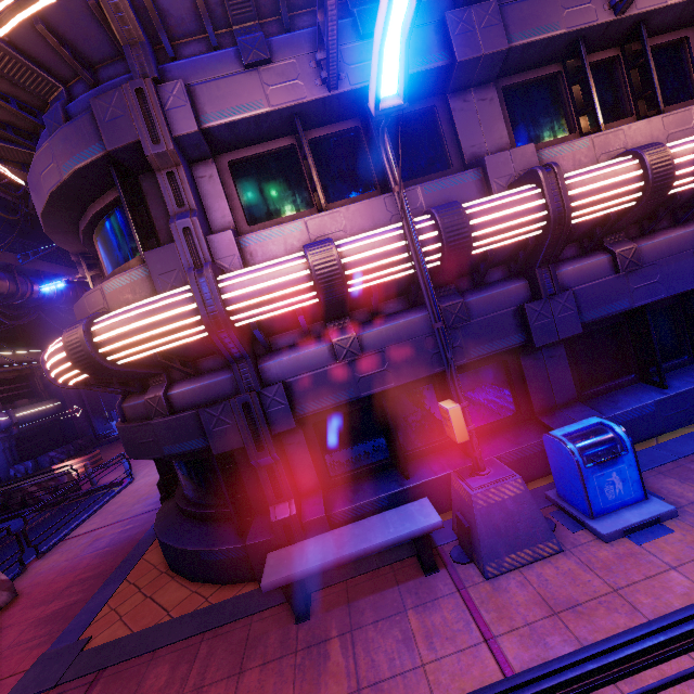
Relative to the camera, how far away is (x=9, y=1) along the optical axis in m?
4.45

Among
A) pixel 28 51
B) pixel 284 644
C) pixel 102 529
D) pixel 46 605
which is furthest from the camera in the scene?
pixel 102 529

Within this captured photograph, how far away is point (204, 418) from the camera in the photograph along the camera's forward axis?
529 centimetres

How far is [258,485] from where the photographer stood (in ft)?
19.4

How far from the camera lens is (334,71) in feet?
16.7

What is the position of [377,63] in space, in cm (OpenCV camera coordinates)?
(30, -278, 341)

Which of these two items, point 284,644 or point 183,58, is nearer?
point 284,644

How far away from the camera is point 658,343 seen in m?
6.87

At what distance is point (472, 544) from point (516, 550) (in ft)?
1.78

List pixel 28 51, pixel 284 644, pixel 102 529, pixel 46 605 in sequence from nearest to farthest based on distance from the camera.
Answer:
pixel 284 644, pixel 28 51, pixel 46 605, pixel 102 529

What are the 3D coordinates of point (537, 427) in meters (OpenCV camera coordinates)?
(3.45, 1.46, 6.29)

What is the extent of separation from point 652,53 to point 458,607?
395 inches

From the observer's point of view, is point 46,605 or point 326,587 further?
point 46,605

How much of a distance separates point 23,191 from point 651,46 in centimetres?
2262

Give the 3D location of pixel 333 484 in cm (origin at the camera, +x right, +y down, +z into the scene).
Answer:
(-24, 248, 626)

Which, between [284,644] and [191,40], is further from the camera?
[191,40]

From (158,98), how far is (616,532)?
8511 mm

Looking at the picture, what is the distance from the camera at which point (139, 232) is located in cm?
546

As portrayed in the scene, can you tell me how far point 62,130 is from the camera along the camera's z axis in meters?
5.26

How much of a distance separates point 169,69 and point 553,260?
654 cm

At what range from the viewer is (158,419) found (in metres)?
5.66

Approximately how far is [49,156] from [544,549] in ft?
30.2

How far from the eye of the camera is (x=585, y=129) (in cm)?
627
